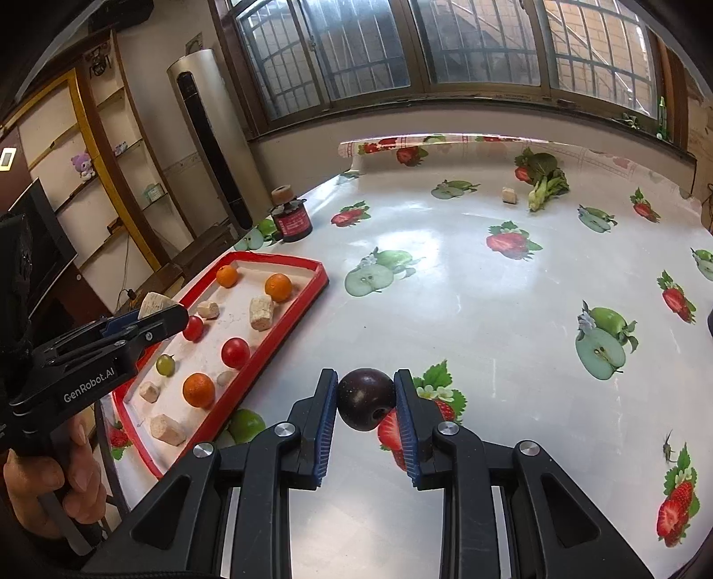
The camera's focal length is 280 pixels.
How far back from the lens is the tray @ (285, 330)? ~27 centimeters.
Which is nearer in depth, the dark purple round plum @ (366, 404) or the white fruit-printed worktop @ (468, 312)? The dark purple round plum.
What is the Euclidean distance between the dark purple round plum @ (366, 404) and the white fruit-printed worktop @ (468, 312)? ~18 centimeters.
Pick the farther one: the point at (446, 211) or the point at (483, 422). The point at (446, 211).
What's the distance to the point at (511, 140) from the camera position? ~38 centimeters.
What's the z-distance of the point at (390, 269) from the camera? ~33 centimeters.
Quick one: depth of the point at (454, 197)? ~43 centimeters.
